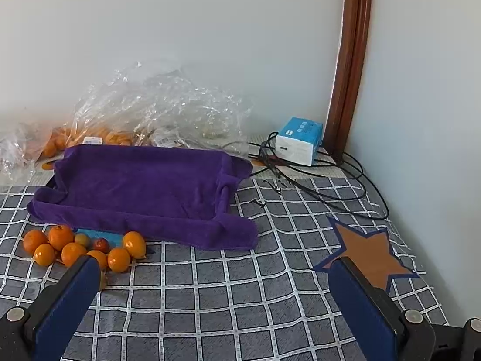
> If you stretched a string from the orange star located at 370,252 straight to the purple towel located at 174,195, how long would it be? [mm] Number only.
350
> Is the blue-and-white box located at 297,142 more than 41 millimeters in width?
yes
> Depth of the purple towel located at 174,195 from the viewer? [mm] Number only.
473
